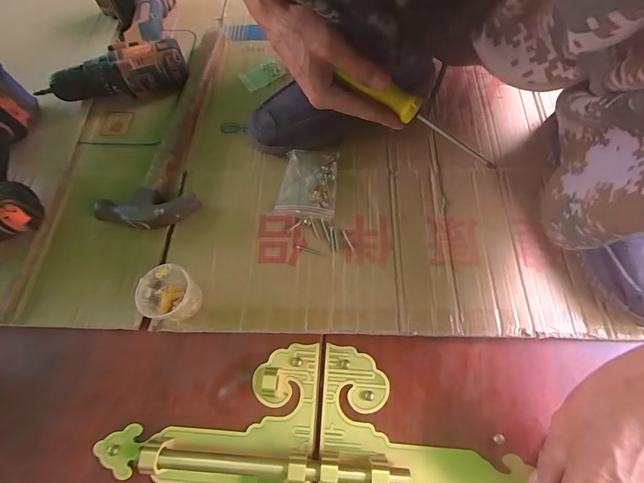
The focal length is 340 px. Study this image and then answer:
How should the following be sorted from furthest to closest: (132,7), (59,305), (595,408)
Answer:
1. (132,7)
2. (59,305)
3. (595,408)

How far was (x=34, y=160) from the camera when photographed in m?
0.425

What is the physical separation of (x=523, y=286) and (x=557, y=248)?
59 millimetres

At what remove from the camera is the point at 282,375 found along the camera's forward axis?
0.321 meters

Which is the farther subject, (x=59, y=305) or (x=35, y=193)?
(x=35, y=193)

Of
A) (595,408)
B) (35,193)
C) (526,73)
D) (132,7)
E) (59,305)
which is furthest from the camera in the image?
(132,7)

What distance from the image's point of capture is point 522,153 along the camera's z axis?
0.413m

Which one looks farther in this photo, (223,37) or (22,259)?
(223,37)

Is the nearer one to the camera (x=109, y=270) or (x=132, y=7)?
(x=109, y=270)

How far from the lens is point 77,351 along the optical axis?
337 mm

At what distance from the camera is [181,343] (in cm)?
33.6

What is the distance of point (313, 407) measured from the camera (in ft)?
1.019

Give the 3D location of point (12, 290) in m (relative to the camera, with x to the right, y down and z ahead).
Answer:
(-0.315, 0.050, 0.342)

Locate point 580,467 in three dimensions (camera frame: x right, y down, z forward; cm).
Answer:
(16.9, 14.8, 22.0)

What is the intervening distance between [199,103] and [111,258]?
0.242m

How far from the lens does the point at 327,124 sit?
426mm

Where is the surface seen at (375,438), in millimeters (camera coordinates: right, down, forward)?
(47, 175, 299)

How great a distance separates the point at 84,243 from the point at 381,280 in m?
0.337

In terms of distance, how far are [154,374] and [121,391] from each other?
1.18 inches

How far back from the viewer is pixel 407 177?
40.8cm

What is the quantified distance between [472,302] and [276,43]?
1.029ft

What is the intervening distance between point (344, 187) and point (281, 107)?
0.129 meters

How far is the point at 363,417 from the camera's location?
30.7cm
